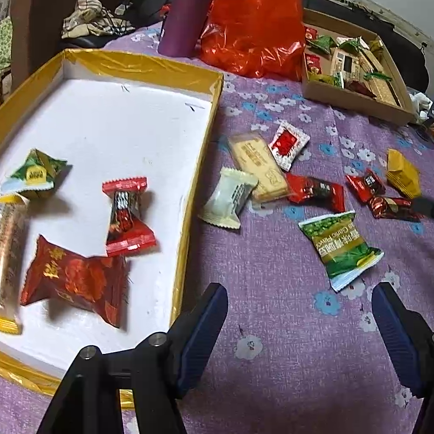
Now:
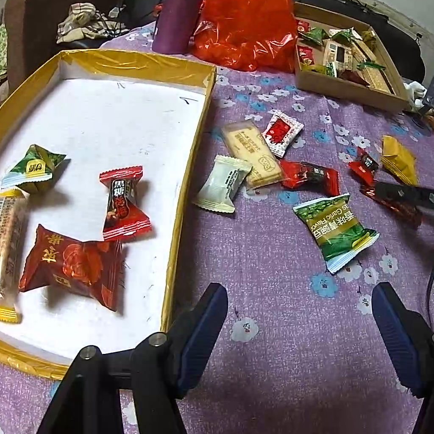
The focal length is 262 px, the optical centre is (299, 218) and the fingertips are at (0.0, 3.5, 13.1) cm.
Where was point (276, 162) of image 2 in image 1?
[282, 176]
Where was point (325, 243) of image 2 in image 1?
[330, 262]
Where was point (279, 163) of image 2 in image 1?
[285, 177]
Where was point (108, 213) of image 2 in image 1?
[111, 225]
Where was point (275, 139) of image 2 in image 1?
[282, 151]
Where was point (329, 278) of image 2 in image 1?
[332, 296]
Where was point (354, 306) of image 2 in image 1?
[356, 324]
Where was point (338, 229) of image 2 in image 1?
[344, 248]
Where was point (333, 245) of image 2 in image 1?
[338, 263]
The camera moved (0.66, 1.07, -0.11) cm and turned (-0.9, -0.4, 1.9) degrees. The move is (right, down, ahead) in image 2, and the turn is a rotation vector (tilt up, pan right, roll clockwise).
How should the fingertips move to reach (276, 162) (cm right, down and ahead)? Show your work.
Same point in image 1: (282, 176)
Lens distortion: too large to triangulate
Depth by eye ≈ 24.2 cm
Right of the camera = (x − centre x) × depth / focal length = (276 − 299) × 24.2 / 262 = -2.1 cm
Down from the camera = (y − centre y) × depth / focal length = (162 − 218) × 24.2 / 262 = -5.2 cm
Offset = (right, down, depth) − fingertips = (-2.1, -5.2, 24.2) − (0.0, 3.5, 13.1) = (-2.1, -8.7, 11.1) cm
If I closed now, would that point be between the fingertips? no
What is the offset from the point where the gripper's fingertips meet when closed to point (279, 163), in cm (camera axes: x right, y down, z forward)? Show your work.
Same point in image 1: (285, 177)
Lens distortion: too large to triangulate
Depth by eye ≈ 24.7 cm
Right of the camera = (x − centre x) × depth / focal length = (279 − 299) × 24.7 / 262 = -1.9 cm
Down from the camera = (y − centre y) × depth / focal length = (163 − 218) × 24.7 / 262 = -5.2 cm
Offset = (right, down, depth) − fingertips = (-1.9, -5.2, 24.7) − (0.0, 3.5, 13.1) = (-1.9, -8.7, 11.6) cm
If I closed now, would that point be between the fingertips? no
